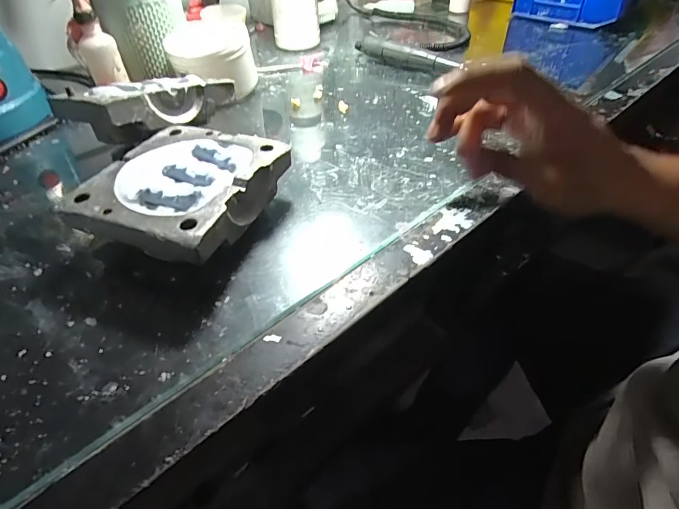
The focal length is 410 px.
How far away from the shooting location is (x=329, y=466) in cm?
42.6

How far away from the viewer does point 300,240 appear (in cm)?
30.0

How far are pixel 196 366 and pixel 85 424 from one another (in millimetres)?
57

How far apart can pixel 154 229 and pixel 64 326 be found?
8.0 cm

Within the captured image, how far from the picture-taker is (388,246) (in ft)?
0.963

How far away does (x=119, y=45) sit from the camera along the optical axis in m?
0.475

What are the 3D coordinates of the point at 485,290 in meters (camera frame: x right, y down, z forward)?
(0.211, 0.053, 0.599)

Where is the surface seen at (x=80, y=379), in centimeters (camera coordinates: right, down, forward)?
(-14.0, 6.8, 22.3)

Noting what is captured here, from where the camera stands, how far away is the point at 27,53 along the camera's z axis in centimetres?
59.7

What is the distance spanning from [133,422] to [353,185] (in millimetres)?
232

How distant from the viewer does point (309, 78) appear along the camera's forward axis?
1.787ft

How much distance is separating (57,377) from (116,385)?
36mm

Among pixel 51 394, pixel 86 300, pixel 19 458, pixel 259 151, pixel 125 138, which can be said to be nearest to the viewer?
pixel 19 458

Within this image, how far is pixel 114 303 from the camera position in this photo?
0.262 m

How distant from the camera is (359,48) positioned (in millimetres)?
589

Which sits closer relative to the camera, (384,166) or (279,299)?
(279,299)

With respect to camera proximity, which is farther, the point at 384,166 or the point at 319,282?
the point at 384,166

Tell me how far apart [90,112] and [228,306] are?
0.717 ft

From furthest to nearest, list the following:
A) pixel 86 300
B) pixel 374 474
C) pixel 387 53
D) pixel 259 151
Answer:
pixel 387 53
pixel 374 474
pixel 259 151
pixel 86 300

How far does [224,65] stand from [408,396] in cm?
57.3

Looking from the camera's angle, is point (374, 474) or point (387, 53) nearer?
point (374, 474)

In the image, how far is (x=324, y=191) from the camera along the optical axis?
1.129 feet

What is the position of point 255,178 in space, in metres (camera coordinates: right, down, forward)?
(-0.060, -0.054, 0.295)
